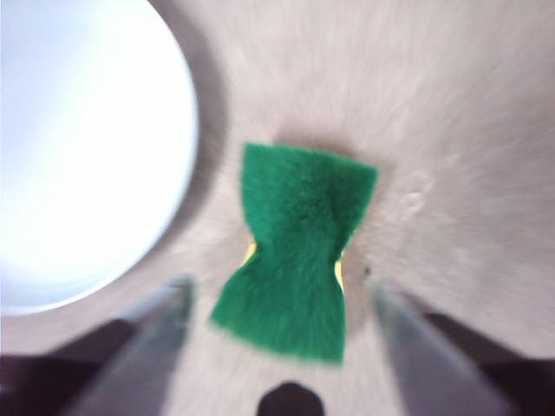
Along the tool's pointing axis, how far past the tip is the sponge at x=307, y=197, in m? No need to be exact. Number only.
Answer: 0.06
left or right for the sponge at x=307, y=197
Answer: right
